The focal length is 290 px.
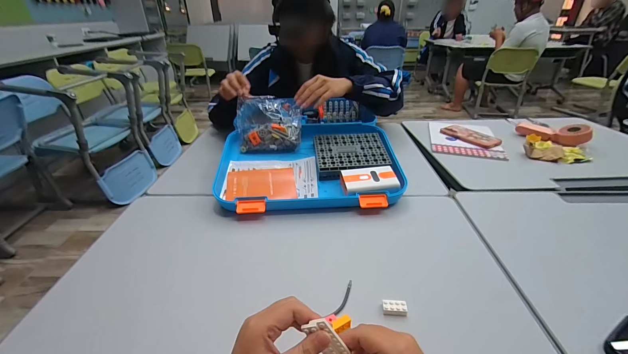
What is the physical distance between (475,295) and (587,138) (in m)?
0.71

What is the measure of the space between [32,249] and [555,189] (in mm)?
1996

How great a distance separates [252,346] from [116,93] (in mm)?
2272

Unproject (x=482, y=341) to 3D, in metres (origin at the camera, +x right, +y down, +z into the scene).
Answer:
(0.241, 0.234, 0.414)

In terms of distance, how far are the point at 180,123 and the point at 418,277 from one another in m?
2.13

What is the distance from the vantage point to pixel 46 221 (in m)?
1.43

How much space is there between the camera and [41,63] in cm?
167.6

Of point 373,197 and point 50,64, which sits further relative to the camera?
point 50,64

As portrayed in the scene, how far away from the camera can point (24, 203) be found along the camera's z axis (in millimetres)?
1512

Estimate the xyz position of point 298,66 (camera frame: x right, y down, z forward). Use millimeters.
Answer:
(-55, -384, 1012)

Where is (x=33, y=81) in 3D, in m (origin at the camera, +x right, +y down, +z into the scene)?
(-1.328, -0.452, 1.372)

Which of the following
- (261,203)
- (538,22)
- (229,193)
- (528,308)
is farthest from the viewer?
(538,22)

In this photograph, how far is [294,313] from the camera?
0.27 metres

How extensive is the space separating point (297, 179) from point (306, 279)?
8.52 inches

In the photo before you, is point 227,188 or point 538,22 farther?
point 538,22

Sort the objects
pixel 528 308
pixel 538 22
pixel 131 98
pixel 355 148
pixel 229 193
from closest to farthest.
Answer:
pixel 528 308
pixel 229 193
pixel 355 148
pixel 131 98
pixel 538 22

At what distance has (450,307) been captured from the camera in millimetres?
457

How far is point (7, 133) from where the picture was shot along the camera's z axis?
1213 mm

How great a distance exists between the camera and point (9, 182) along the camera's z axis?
4.707 feet

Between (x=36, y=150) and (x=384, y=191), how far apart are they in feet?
5.45

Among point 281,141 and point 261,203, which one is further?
point 281,141

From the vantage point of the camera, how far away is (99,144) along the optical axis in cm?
146.1

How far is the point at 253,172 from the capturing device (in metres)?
0.66
